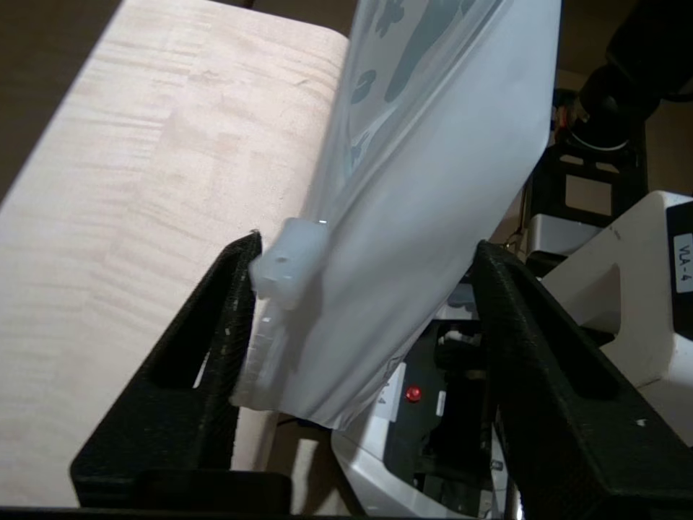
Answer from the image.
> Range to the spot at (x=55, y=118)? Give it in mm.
Depth: 338 mm.
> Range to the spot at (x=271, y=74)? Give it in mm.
Depth: 383 mm.
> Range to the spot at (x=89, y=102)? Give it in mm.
Depth: 348 mm.
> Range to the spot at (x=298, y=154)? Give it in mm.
Depth: 355 mm.
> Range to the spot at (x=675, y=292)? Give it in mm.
Depth: 290 mm.
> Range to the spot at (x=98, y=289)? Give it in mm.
Depth: 290 mm.
